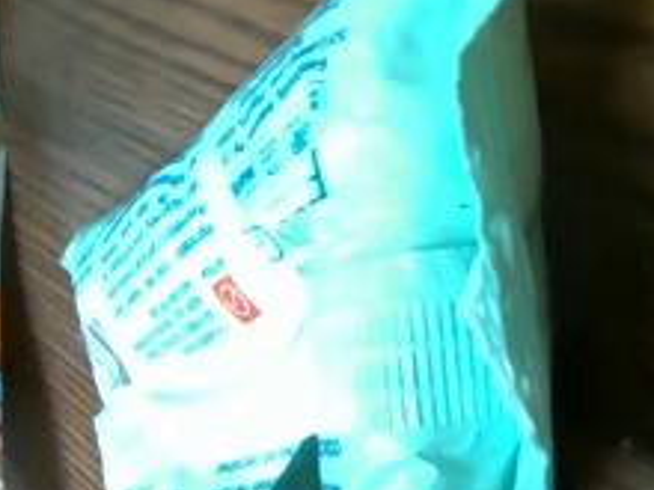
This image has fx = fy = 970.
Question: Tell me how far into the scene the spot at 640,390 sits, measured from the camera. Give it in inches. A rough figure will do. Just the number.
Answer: 4

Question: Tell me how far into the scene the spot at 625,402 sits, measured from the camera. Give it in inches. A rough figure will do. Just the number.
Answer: 4

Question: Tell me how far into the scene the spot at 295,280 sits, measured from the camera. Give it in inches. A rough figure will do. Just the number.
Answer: 4

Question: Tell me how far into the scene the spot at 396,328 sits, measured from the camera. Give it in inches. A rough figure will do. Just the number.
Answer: 3

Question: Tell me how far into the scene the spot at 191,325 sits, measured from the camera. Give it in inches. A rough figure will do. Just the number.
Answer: 5

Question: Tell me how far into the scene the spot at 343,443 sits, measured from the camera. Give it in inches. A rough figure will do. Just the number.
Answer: 3

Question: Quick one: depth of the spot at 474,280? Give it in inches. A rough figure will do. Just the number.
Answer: 3

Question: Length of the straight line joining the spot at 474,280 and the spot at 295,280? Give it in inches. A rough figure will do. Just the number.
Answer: 1

